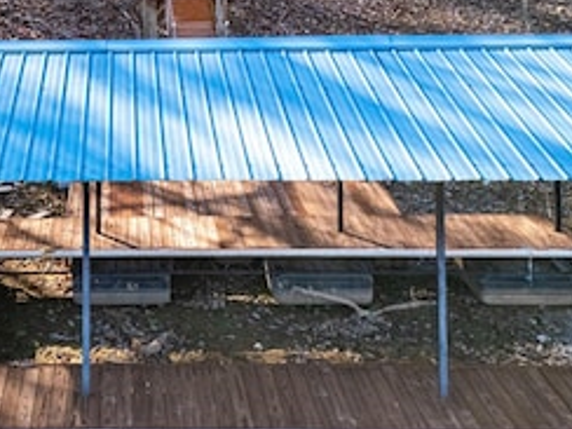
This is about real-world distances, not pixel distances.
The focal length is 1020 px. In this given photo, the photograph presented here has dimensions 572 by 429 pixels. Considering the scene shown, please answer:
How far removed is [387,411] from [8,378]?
2516mm

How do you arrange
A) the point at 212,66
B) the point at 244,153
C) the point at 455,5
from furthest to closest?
1. the point at 455,5
2. the point at 212,66
3. the point at 244,153

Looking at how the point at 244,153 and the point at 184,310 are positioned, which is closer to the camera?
the point at 244,153

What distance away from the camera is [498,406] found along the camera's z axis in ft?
21.7

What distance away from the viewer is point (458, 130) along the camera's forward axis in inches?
264

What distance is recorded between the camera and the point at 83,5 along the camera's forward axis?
16.0 m

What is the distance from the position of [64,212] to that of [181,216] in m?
1.62

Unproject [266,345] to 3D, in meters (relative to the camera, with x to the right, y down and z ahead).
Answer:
(-0.17, 1.09, 8.57)

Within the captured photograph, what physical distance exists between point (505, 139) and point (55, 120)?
9.62 ft

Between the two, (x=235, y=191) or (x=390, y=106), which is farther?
(x=235, y=191)

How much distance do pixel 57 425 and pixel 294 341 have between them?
9.50 ft

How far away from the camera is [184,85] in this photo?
7347 millimetres

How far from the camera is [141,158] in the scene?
6.23 m

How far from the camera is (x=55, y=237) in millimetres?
9297

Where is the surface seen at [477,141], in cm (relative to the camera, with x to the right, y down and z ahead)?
(121, -47, 655)

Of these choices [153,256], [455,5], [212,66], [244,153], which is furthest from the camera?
[455,5]

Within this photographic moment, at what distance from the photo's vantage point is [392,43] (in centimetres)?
807

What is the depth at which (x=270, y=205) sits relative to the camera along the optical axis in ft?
34.1

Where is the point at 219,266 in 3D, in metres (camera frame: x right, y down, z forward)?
(-0.63, 0.48, 9.54)

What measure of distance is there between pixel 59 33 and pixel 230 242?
714cm

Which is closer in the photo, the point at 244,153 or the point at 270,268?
the point at 244,153

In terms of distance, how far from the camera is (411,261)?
9.67 m

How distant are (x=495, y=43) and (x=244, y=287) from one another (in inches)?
131
